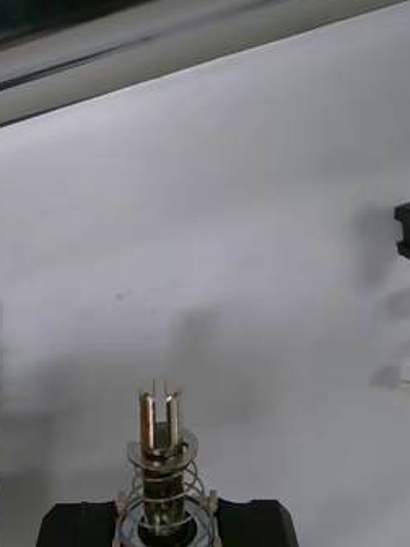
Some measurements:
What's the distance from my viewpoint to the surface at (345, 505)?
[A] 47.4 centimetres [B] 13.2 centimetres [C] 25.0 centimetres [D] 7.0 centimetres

[B] 13.2 centimetres

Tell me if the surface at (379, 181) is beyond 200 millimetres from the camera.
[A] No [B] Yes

[A] No

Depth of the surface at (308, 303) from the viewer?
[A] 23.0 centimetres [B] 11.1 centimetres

[B] 11.1 centimetres

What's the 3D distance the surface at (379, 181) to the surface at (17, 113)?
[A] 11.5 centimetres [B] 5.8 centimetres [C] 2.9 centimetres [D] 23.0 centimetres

[B] 5.8 centimetres

